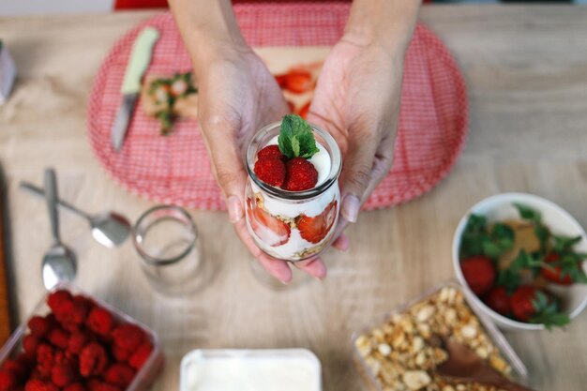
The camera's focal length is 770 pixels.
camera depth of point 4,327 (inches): 31.0
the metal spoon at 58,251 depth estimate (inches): 33.3
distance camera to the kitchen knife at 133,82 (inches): 37.6
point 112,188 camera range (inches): 35.4
